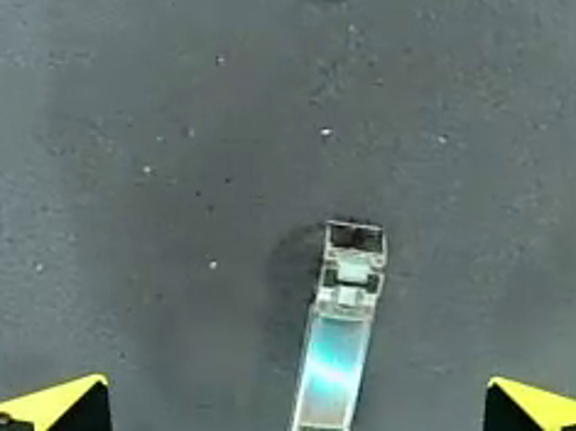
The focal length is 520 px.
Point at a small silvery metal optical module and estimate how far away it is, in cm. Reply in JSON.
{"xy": [337, 336], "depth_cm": 11.5}
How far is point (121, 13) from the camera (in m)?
0.12
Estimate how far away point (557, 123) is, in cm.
12.0
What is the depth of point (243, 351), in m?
0.12
